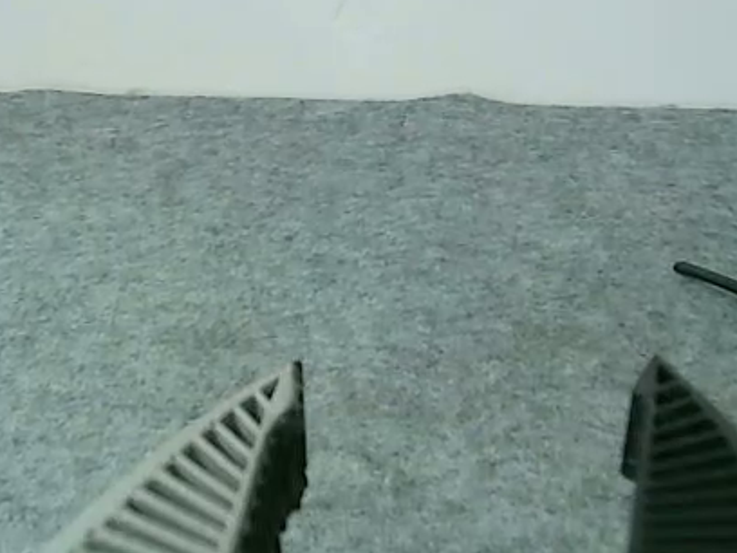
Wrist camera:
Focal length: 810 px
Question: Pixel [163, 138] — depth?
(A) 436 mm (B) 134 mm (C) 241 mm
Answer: (A) 436 mm

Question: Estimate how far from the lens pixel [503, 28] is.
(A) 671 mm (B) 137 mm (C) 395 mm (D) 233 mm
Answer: (C) 395 mm

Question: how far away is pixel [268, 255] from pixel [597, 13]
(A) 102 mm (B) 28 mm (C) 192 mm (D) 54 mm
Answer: (C) 192 mm

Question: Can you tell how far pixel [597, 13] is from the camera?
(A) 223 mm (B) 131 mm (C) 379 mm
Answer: (C) 379 mm

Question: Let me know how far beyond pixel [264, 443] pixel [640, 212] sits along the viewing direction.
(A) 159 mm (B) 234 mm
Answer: (B) 234 mm

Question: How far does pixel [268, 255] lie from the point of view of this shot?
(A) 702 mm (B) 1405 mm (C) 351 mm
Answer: (C) 351 mm

